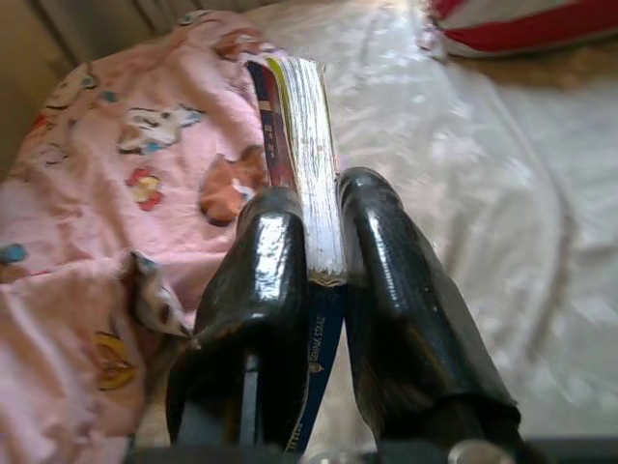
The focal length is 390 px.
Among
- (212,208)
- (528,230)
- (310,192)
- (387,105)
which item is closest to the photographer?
(310,192)

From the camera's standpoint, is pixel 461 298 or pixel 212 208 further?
pixel 212 208

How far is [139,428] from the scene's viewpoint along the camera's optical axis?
40.7cm

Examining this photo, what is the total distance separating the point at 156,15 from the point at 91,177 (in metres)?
0.818

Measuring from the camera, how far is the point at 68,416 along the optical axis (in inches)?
15.71

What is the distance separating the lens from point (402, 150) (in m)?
0.623

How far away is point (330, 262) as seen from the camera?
0.265 ft

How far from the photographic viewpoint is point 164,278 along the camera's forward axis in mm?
426

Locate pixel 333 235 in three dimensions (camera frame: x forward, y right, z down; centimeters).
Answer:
(8.7, 0.7, 0.1)

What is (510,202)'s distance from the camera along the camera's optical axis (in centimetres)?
50.0

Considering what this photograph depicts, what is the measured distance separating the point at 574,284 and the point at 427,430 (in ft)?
1.422

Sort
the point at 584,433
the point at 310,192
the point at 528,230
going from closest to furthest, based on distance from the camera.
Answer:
the point at 310,192 → the point at 584,433 → the point at 528,230

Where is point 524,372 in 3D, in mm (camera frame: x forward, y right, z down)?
(364, 212, 137)

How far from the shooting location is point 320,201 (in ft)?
0.321

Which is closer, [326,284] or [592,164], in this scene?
[326,284]

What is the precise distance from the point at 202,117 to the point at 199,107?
41mm

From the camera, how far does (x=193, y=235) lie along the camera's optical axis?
1.866ft

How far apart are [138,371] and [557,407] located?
41.3cm

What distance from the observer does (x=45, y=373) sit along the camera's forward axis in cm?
41.5

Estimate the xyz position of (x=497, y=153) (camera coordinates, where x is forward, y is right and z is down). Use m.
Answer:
(0.567, 0.289, -0.112)

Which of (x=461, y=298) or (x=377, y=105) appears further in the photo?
(x=377, y=105)

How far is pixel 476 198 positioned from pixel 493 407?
19.68 inches

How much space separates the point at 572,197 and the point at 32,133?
3.867 ft
